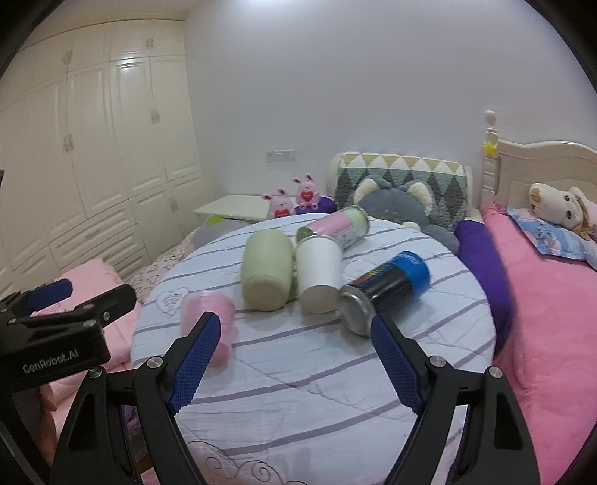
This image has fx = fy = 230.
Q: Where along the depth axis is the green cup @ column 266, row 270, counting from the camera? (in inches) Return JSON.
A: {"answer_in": 11.3}
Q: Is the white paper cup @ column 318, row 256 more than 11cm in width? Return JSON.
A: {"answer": false}
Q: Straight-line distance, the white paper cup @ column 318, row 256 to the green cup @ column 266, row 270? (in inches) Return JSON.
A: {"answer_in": 2.7}
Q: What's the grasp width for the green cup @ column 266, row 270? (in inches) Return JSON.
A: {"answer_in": 2.7}
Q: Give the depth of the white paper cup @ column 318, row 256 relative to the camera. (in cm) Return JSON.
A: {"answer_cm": 29.6}
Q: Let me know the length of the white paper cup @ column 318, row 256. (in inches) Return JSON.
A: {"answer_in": 4.2}
